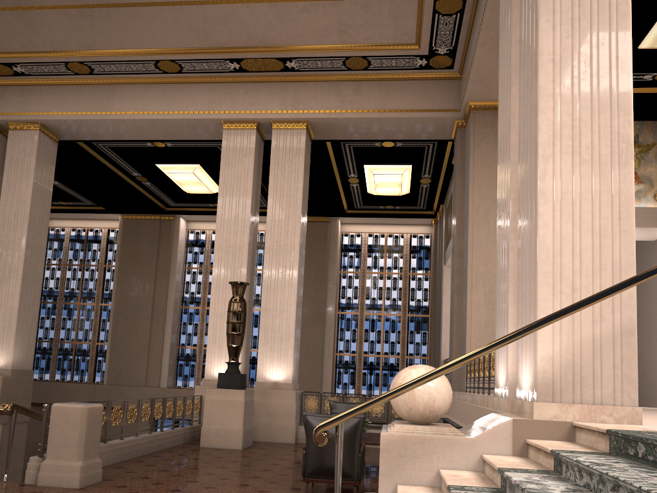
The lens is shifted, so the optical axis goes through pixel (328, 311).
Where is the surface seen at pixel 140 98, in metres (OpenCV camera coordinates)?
(-3.90, -4.42, 11.74)

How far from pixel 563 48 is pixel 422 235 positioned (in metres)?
14.0

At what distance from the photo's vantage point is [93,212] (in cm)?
1887

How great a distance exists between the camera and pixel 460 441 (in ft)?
13.4

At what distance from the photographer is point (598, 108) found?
4.32m

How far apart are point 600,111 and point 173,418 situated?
298 inches

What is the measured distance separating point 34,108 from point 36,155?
3.26 feet

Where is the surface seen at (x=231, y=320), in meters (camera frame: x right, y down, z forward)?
(-1.64, 0.15, 9.63)

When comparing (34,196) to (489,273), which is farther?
(34,196)

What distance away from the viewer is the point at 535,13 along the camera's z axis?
4.57m

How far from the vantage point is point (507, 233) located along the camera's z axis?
540 centimetres

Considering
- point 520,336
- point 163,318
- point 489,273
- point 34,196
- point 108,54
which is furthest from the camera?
point 163,318

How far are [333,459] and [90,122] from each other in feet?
32.0

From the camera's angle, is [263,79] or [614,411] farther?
[263,79]

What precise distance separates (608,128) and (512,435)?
2.43 m

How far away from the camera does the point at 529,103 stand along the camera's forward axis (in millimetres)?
4655

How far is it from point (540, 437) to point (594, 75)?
2783mm

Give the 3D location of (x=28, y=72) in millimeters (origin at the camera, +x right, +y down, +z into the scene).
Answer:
(-6240, -4974, 11759)

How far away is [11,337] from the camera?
11.6m

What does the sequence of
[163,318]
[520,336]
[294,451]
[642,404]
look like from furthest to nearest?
[163,318], [642,404], [294,451], [520,336]

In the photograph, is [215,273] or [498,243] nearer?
[498,243]

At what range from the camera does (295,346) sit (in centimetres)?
1106

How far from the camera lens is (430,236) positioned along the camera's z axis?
18299 millimetres
